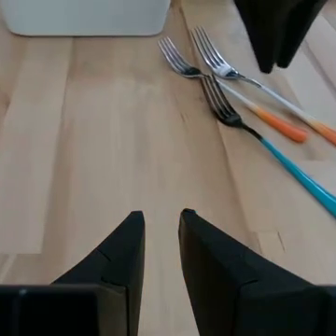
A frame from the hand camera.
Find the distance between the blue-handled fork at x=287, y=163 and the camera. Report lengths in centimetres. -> About 25.8 centimetres from the camera.
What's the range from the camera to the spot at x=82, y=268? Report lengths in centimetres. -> I'd say 6.3 centimetres.
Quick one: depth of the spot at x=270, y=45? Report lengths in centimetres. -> Roughly 27.2 centimetres from the viewpoint.
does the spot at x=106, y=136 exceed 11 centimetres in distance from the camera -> Yes
